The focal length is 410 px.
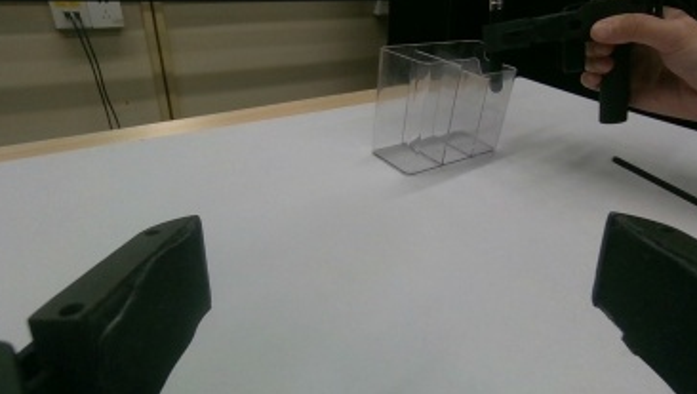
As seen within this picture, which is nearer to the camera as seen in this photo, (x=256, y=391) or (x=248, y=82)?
(x=256, y=391)

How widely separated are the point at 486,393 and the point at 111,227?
25.4cm

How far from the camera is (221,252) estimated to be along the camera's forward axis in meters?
0.267

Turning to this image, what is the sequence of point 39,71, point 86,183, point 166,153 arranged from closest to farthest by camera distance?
point 86,183, point 166,153, point 39,71

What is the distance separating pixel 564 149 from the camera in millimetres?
443

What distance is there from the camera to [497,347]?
212 millimetres

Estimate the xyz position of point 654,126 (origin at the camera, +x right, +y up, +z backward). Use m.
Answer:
(0.399, 0.092, -0.525)

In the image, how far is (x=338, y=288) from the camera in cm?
24.4

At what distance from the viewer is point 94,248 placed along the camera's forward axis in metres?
0.264

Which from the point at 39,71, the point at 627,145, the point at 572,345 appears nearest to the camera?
the point at 572,345

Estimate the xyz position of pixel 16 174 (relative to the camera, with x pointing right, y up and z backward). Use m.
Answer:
(-0.264, 0.018, -0.334)

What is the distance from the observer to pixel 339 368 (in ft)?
0.649

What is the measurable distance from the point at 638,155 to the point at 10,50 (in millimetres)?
1446

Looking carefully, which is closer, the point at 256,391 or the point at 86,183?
the point at 256,391

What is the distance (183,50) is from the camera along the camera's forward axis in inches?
55.34

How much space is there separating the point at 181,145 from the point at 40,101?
3.692ft

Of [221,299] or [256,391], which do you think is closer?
[256,391]

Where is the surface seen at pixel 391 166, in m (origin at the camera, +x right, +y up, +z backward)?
(0.040, 0.028, -0.385)

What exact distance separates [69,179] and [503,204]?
350 millimetres

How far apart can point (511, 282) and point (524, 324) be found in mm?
34

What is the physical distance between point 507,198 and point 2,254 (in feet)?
1.175

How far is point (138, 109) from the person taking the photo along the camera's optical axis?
139.6 cm

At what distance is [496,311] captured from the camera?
0.769ft
